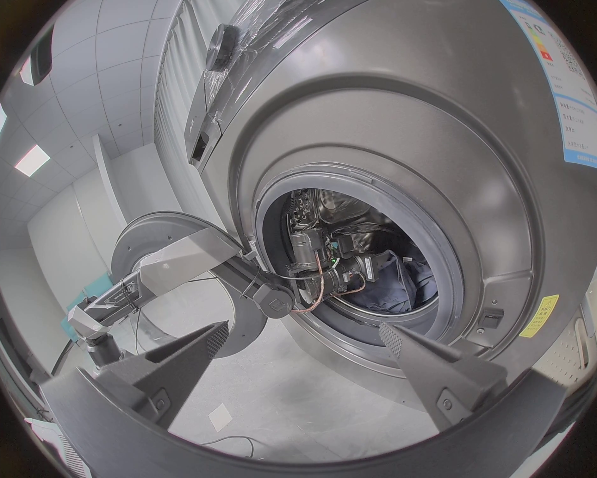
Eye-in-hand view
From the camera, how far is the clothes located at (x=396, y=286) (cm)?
approx. 36.0 cm
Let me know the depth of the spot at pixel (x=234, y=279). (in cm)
approx. 23.4 cm
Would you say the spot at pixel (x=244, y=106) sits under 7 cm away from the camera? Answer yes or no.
no
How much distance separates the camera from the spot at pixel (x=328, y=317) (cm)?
approx. 33.3 cm
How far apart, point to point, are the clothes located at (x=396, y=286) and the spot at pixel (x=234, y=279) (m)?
approx. 0.364 m
